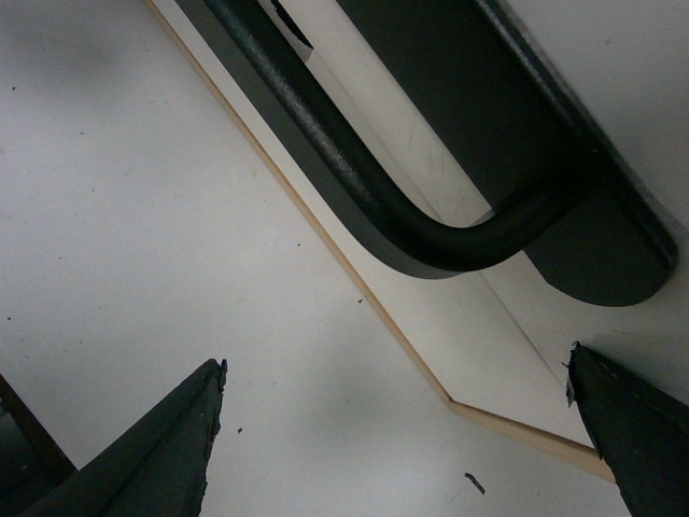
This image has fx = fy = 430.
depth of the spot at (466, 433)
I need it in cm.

~25.2 centimeters

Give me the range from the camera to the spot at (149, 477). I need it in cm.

~7.2 centimeters

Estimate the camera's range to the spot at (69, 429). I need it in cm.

~19.8 centimeters

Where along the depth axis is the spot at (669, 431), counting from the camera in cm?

~7.3 centimeters

